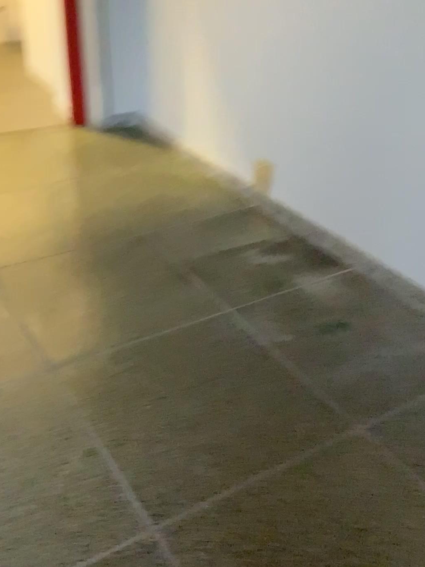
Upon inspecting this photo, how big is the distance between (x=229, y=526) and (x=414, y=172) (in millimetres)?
1393

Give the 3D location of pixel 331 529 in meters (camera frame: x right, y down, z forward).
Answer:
(0.29, 0.60, 1.60)

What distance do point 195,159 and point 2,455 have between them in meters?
2.18

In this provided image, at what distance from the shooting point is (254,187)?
3166 millimetres

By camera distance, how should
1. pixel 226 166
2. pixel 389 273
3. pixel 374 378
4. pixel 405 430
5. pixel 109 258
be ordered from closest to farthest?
pixel 405 430 → pixel 374 378 → pixel 389 273 → pixel 109 258 → pixel 226 166

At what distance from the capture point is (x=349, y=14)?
7.83 feet

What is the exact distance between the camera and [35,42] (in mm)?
4323

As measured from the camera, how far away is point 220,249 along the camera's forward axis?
2.81 meters

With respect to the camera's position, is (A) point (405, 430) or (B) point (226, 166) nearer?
(A) point (405, 430)

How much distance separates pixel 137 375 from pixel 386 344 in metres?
0.86

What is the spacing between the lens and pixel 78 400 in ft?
6.43

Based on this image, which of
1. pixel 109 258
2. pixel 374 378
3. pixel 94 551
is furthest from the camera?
pixel 109 258

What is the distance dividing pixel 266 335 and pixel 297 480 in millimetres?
650

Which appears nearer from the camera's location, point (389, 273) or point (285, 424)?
point (285, 424)

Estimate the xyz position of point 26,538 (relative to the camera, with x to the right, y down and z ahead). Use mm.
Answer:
(-440, 604, 1543)

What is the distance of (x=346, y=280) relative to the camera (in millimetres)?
2624

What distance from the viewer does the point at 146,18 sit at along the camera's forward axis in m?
3.66

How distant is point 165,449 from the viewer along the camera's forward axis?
181 cm

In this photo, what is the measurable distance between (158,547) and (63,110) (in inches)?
128

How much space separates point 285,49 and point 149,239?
0.99 m

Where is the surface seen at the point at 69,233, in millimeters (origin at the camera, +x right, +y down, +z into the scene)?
(-628, -219, 2865)

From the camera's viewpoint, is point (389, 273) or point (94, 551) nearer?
point (94, 551)

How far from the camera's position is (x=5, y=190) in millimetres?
3225
